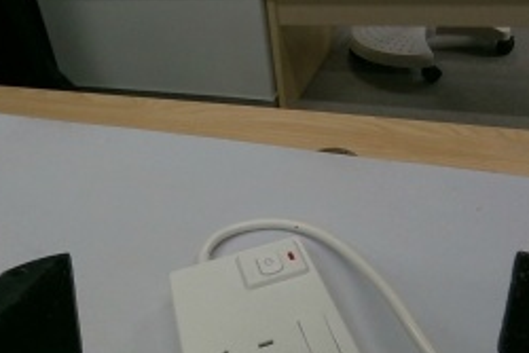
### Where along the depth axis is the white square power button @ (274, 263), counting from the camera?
around 0.271 m

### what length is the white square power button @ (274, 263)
around 0.038 m

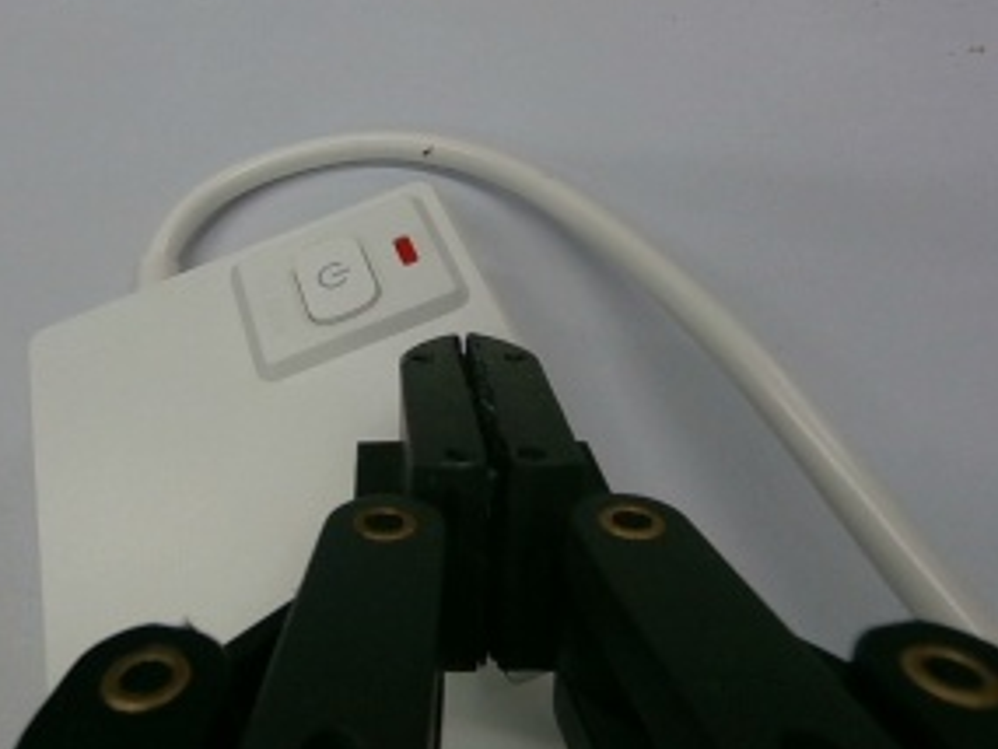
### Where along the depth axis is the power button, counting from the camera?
around 0.136 m

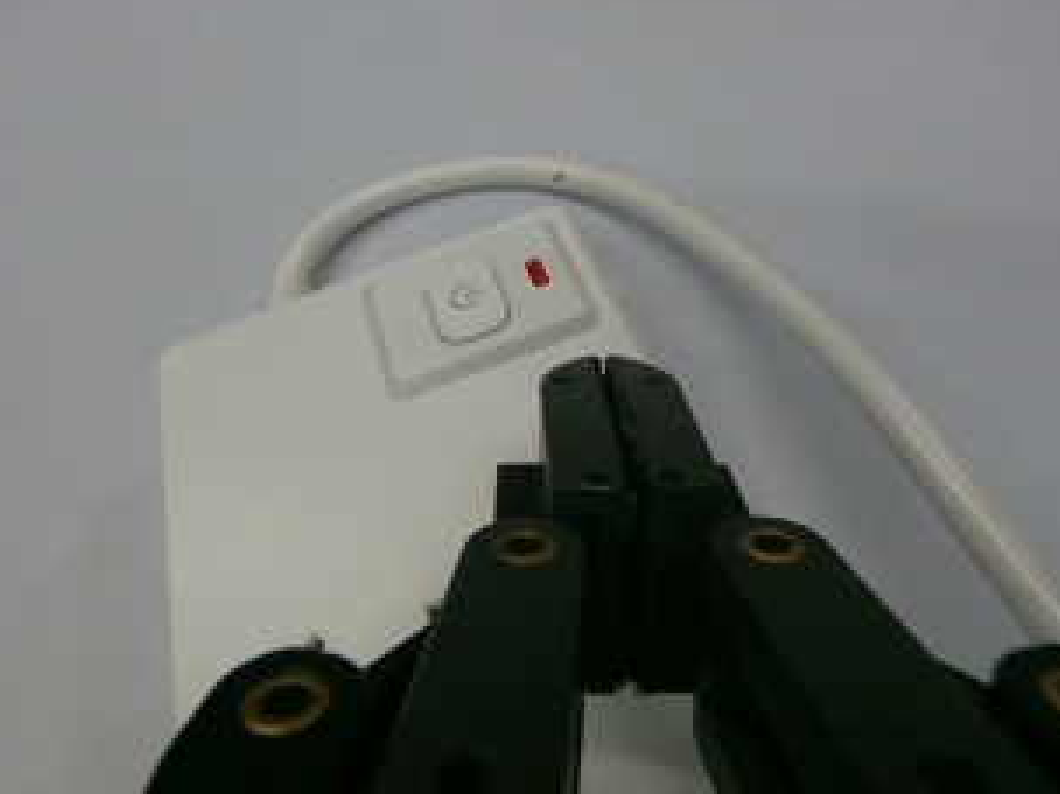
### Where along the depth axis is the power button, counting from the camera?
around 0.137 m

